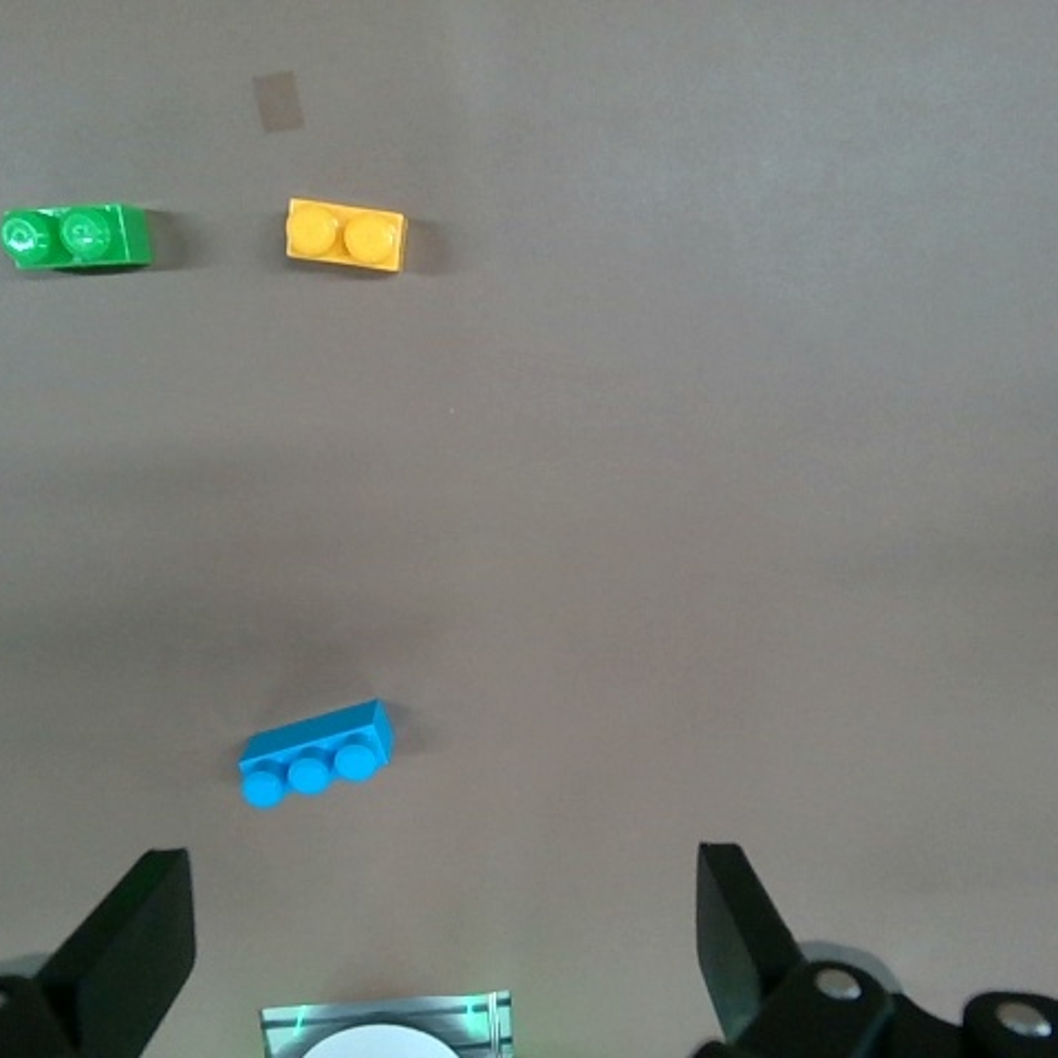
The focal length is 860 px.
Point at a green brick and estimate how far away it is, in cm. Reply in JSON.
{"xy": [51, 236], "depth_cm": 45.5}
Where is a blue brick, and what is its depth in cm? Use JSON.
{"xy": [347, 743], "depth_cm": 55.1}
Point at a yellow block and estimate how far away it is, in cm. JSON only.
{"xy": [355, 236], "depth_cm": 46.4}
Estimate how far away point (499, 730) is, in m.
0.60
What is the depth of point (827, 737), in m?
0.62
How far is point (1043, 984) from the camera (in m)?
0.70
